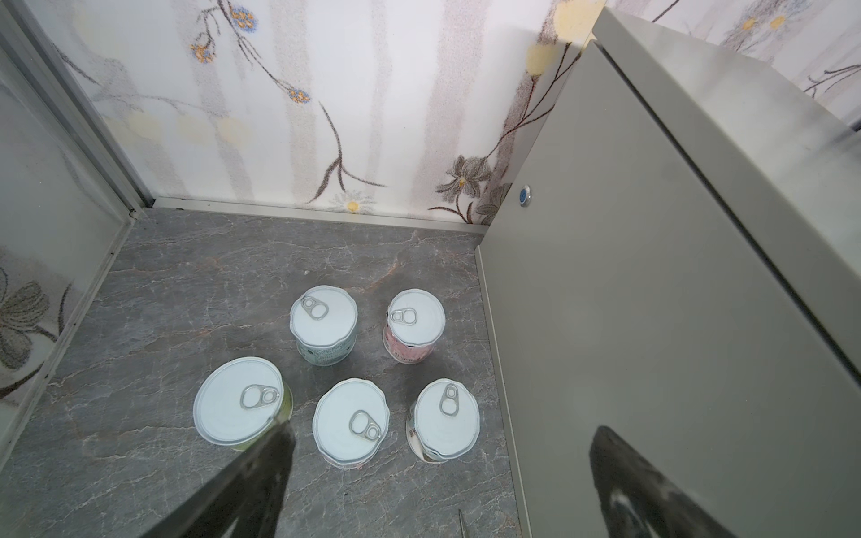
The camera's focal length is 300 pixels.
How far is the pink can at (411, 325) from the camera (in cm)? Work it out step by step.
True size ~ 7.0 cm
Edge pixels: (386, 317), (440, 335)
Size in the image = sqrt((440 - 386)**2 + (335 - 317)**2) = 57 px
Distance from the camera = focal length * true size / size in the image = 300 * 7.0 / 57 = 36.8 cm
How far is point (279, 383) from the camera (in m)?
0.305
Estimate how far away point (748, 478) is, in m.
0.152
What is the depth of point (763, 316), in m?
0.149
